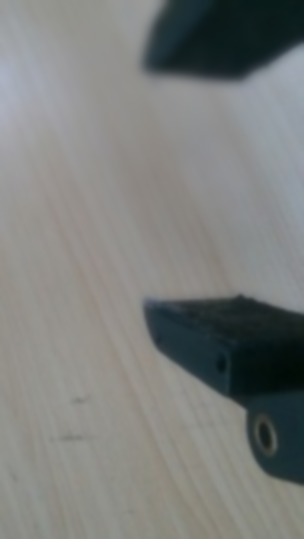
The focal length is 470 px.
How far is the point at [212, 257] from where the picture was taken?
192 mm
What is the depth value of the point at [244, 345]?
73 mm
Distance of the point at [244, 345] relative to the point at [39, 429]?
246 mm
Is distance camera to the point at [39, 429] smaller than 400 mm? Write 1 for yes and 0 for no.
1
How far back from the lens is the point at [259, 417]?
71 mm
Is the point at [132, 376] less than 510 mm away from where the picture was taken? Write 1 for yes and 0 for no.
1
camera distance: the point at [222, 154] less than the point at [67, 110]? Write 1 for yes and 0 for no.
1
